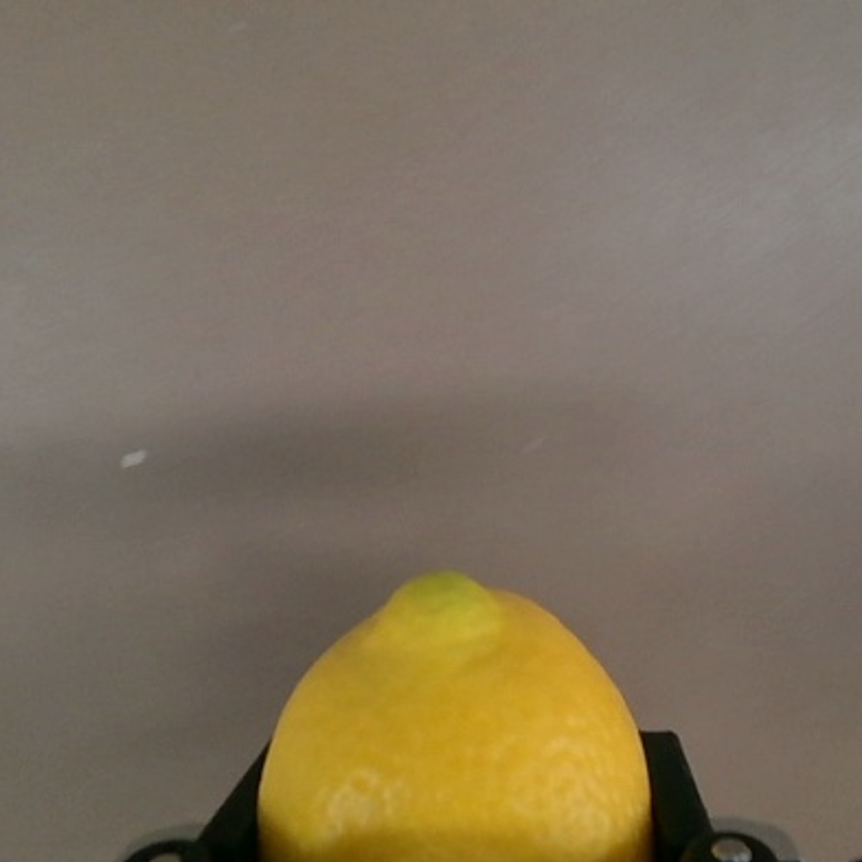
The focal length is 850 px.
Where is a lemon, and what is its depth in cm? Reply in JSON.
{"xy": [452, 808], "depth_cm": 11.0}
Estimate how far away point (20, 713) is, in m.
0.297
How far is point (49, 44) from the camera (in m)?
0.261
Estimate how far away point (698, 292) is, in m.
0.268
